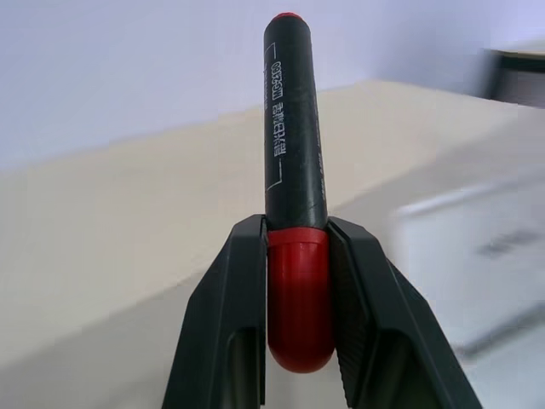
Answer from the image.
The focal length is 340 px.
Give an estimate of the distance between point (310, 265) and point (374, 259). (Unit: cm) That's roughly 1.6 centimetres.
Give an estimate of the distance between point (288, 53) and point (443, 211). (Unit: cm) That's roughly 13.6 centimetres.
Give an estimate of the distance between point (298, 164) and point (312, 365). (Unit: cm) That's roughly 5.2 centimetres.
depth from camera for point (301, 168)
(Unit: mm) The depth is 95 millimetres.
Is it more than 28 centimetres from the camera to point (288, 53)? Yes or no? no
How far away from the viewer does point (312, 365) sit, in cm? Estimated at 7.7 centimetres.
